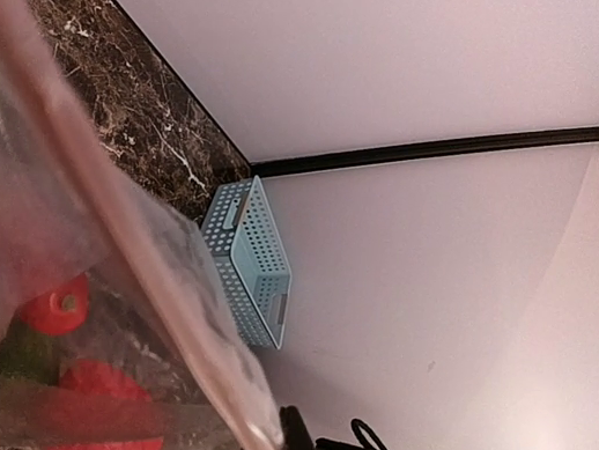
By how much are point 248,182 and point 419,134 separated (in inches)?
17.42

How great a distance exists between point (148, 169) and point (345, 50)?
377mm

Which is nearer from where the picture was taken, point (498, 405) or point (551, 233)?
point (498, 405)

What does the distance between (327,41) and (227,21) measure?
168mm

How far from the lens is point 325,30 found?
0.58 meters

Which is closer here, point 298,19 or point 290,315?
point 298,19

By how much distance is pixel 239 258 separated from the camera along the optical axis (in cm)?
81.4

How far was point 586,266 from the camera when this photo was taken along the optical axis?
2.508 feet

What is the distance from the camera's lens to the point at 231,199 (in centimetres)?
68.7

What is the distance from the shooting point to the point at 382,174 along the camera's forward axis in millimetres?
963

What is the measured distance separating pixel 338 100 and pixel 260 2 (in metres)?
0.29

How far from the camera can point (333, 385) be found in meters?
0.82

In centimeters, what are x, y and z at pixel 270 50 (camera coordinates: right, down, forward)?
(-4.6, -29.0, 61.5)

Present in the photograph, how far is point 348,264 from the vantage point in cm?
90.9

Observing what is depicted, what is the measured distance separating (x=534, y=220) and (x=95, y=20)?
953 millimetres

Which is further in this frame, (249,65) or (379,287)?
(379,287)

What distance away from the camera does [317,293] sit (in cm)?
90.4

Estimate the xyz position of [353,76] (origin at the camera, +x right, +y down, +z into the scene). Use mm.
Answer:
(102, -271, 694)

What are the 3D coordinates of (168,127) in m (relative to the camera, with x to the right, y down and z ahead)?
(-0.204, -0.152, 0.583)

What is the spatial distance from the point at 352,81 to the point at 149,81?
36.9 cm

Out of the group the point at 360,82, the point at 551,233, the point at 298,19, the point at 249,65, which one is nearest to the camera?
the point at 298,19

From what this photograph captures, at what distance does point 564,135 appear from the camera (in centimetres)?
85.7

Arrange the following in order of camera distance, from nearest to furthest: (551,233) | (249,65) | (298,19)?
(298,19), (249,65), (551,233)
